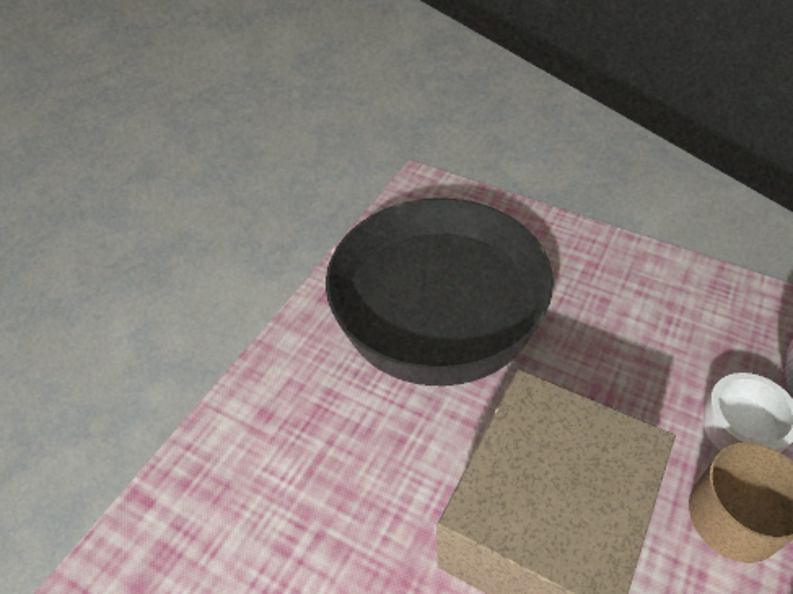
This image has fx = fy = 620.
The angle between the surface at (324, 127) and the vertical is 90 degrees.
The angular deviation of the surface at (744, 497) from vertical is 90 degrees.
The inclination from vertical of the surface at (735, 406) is 89 degrees.
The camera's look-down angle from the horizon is 50 degrees.
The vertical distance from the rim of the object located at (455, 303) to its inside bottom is 2.1 cm.
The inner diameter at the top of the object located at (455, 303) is 11.0 cm.
